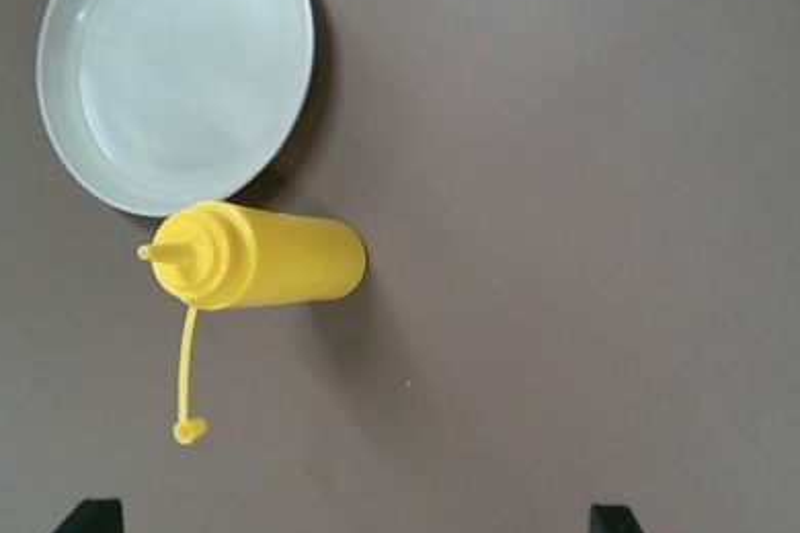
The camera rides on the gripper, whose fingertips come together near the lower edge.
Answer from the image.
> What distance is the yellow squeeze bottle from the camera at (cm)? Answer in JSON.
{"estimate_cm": 33}
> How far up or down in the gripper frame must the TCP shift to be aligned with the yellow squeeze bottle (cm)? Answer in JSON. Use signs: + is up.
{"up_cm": 3}
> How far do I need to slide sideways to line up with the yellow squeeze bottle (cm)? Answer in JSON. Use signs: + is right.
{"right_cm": -7}
